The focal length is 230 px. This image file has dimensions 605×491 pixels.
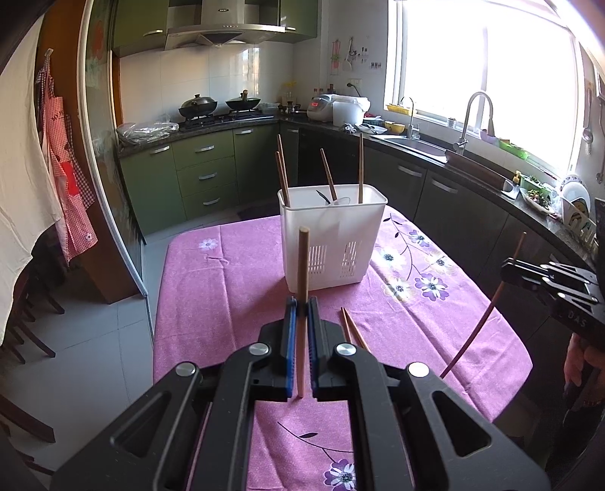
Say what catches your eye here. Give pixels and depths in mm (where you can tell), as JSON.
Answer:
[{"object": "sink counter", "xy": [472, 159]}, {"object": "light wooden chopstick", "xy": [302, 264], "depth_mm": 129}, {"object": "table", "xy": [212, 286], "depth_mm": 382}, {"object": "white slotted utensil holder", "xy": [333, 241], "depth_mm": 321}]

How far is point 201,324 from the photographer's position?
320mm

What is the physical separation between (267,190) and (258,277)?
1.74 m

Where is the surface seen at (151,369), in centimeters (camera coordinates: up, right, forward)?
(-60.4, -73.8, 86.0)

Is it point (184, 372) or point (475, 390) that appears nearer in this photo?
point (184, 372)

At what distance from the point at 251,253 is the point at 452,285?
40.9cm

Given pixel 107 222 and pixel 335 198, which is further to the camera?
pixel 107 222

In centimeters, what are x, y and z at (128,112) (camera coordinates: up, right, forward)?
(116.2, -147.2, 133.2)

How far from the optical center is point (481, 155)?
98.6 cm

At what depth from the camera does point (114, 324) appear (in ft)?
3.33

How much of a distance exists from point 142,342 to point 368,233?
1266 millimetres

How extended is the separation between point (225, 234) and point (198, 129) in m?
1.36

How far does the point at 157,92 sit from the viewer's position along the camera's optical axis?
4.555 ft

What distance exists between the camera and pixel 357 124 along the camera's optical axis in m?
1.30

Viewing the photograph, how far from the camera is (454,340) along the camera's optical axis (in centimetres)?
29.2

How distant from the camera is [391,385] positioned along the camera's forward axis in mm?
64

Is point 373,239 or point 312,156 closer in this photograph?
point 373,239

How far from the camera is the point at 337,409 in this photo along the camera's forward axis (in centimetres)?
22.7
